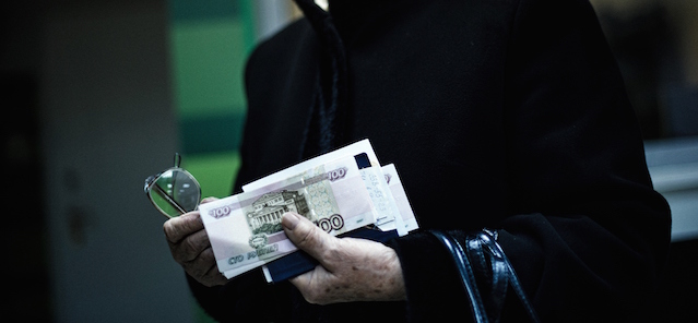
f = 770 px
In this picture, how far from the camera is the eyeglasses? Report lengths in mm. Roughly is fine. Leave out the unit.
666

